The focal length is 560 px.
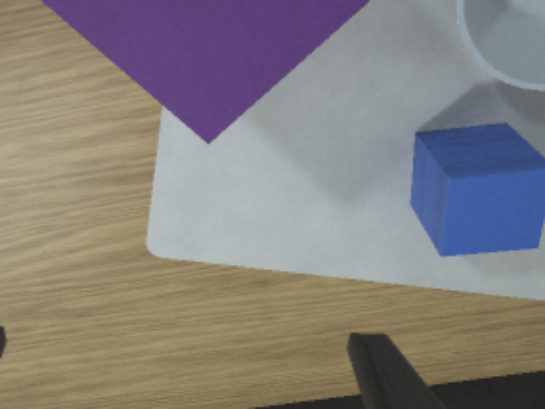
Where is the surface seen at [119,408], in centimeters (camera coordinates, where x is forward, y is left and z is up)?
(42.4, 11.5, -15.1)

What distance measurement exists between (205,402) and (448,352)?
0.572 ft

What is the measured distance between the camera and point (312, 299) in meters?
0.379

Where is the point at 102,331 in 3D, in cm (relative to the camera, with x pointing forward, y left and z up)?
(37.8, 11.6, -8.6)

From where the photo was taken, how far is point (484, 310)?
40.0 centimetres

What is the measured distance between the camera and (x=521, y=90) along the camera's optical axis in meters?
0.308

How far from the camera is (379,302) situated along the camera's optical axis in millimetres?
387

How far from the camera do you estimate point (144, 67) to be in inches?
7.71

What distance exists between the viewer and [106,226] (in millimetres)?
329

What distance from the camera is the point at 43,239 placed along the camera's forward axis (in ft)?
1.081

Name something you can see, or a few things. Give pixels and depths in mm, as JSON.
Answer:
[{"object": "cube", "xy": [480, 190], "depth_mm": 282}]

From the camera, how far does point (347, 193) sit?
334mm
